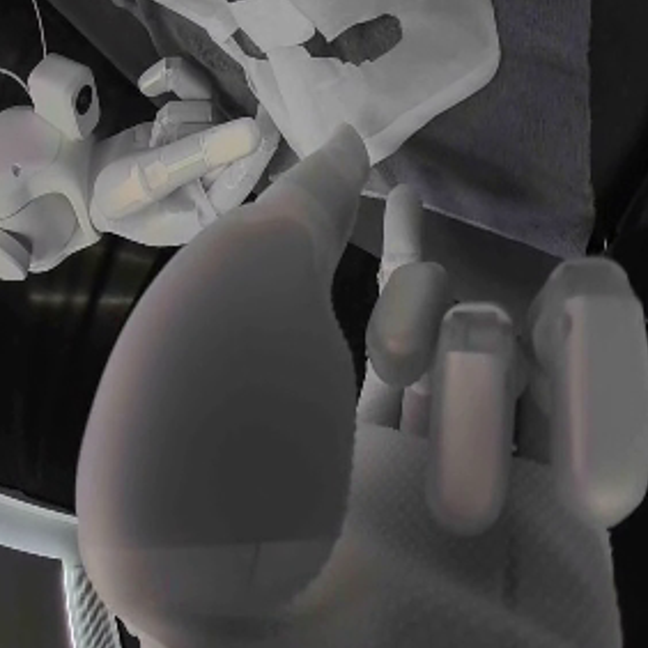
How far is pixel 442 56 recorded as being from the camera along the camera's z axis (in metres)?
0.09

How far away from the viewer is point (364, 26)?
94mm

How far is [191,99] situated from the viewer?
19.9 cm

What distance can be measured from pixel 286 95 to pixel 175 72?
0.341ft

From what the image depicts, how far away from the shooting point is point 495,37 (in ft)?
0.22

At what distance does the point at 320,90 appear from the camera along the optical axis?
14.1 cm

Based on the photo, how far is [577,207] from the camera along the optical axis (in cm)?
9.9

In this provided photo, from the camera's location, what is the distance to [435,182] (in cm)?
16.1

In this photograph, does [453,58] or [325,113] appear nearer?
[453,58]

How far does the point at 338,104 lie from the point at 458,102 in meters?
0.07

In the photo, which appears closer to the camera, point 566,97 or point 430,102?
point 566,97

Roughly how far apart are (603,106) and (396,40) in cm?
7.3

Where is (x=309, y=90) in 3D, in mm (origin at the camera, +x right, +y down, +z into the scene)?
(-9, -98, 145)

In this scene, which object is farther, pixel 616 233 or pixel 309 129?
pixel 309 129

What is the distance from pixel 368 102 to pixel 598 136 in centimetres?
9.8

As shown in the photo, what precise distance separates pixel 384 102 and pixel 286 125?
3.18 inches

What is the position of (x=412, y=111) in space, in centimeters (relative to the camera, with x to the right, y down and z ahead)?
(3.8, -7.2, 11.7)

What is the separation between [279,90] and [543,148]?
14.2 cm

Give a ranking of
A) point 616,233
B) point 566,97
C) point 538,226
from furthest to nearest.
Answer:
point 538,226
point 616,233
point 566,97

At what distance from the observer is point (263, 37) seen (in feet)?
0.41

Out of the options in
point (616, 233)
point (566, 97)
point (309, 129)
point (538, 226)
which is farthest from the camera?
point (309, 129)

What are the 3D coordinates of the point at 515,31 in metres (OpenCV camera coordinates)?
(0.055, -0.066, 0.062)

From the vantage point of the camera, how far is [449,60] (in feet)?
0.28
